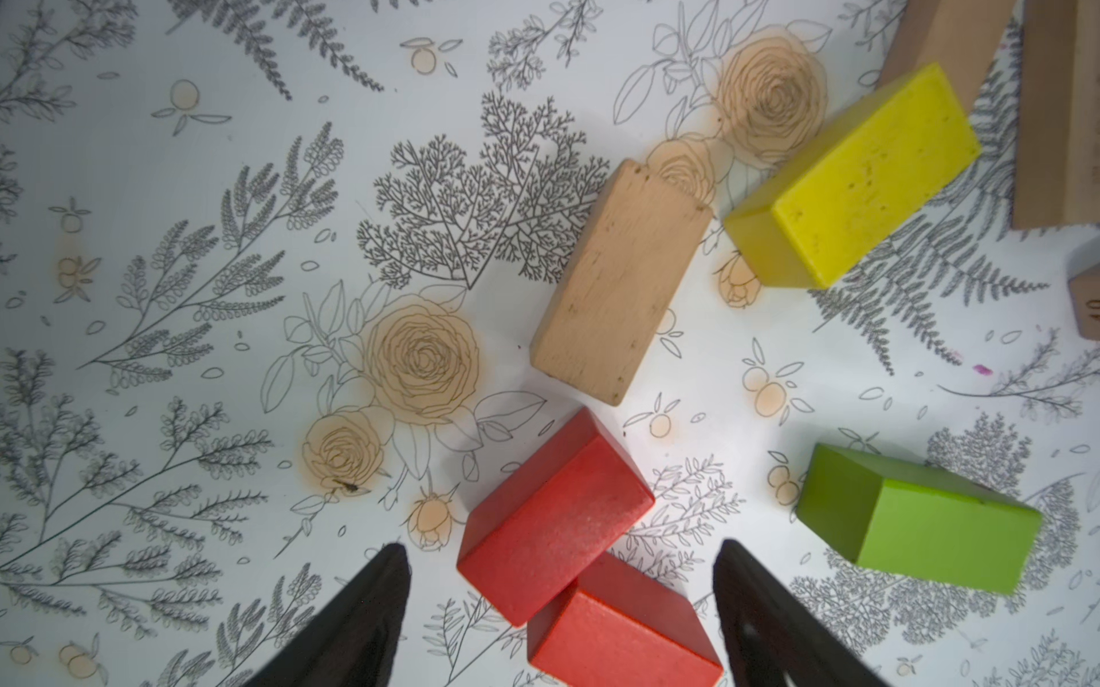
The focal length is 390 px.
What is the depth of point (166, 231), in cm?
12.3
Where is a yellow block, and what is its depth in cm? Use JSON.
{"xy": [899, 144], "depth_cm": 10.9}
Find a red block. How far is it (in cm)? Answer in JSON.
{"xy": [574, 497], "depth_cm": 11.8}
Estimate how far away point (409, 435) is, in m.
0.138
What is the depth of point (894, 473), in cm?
13.0
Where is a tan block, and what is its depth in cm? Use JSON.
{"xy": [647, 222], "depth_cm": 10.8}
